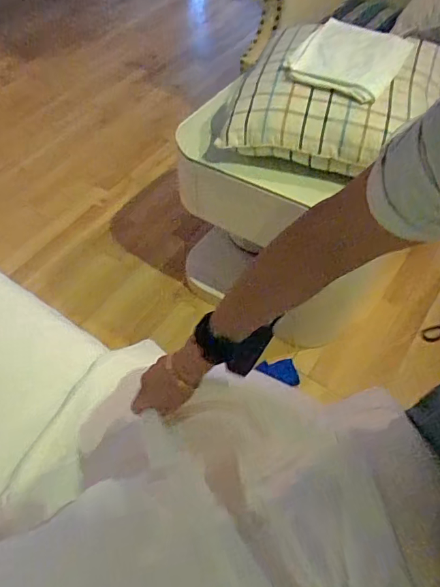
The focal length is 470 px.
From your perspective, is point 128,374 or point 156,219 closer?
point 128,374

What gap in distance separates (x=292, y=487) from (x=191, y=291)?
38.87 inches

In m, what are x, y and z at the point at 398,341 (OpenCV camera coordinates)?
(0.550, 0.148, 1.453)

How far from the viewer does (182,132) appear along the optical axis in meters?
1.082

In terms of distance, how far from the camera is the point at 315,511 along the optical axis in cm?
54.6

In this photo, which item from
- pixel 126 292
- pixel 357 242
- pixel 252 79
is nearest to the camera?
pixel 357 242

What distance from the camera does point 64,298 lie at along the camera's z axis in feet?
4.623

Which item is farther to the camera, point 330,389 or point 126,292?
point 126,292

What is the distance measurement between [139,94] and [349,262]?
6.195 feet

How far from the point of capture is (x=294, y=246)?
453mm

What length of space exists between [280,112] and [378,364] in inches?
30.45

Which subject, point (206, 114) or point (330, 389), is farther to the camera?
point (330, 389)

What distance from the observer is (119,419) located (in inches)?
29.30

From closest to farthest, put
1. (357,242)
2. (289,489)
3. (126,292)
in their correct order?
(357,242) < (289,489) < (126,292)

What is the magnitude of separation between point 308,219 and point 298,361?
39.45 inches

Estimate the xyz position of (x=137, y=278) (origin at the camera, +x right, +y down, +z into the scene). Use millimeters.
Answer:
(-268, -48, 1534)

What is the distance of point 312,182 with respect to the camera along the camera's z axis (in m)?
1.009

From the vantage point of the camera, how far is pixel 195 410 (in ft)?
1.872

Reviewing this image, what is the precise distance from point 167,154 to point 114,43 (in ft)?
2.967

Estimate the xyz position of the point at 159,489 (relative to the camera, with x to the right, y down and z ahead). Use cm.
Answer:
(-7.1, 23.1, 55.5)

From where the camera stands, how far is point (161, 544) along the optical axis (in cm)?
51.3

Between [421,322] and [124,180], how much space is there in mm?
1164

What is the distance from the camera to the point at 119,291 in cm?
148.3
